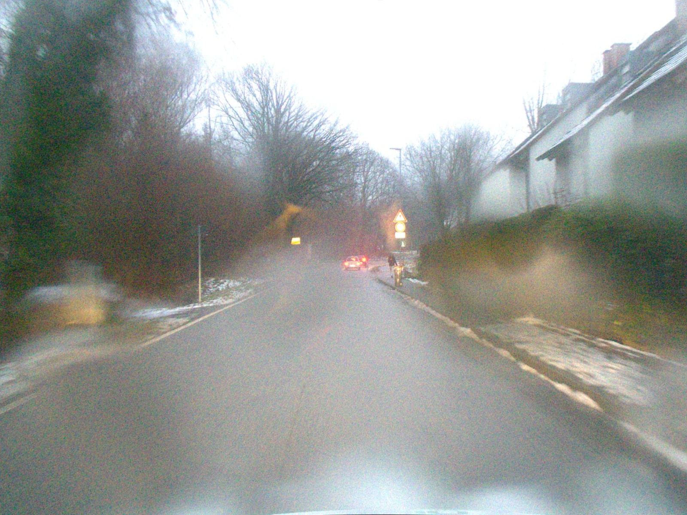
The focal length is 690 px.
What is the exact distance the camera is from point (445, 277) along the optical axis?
27.7m

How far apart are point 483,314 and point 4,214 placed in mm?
10479

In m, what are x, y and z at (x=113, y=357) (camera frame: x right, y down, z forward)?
(-3.58, 1.48, 11.00)

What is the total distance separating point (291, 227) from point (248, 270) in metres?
19.0

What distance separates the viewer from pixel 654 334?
9.83 meters

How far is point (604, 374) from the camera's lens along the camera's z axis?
809 centimetres

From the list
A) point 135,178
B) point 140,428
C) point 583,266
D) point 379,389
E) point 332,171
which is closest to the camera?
point 140,428

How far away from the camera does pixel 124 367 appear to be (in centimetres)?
993

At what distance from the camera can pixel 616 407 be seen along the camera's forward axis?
6.79 metres

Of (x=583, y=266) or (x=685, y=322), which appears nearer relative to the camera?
(x=685, y=322)

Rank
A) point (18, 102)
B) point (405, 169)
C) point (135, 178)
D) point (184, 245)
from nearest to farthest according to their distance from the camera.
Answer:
point (18, 102) < point (135, 178) < point (184, 245) < point (405, 169)

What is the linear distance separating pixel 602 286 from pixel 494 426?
5792mm

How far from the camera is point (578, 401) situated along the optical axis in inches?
296

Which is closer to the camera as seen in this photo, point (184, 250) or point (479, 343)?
point (479, 343)

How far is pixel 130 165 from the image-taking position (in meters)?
25.0

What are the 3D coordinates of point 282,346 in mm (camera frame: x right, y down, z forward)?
(-1023, 1444, 11815)

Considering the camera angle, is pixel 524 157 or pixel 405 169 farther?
pixel 405 169

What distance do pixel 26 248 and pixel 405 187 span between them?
99.2 ft

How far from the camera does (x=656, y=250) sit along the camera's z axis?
9.29 m

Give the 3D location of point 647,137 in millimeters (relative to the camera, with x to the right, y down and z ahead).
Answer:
(7545, -2831, 16864)

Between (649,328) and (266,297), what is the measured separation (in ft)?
60.1

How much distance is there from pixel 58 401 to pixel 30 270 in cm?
736

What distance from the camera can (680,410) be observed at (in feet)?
20.4
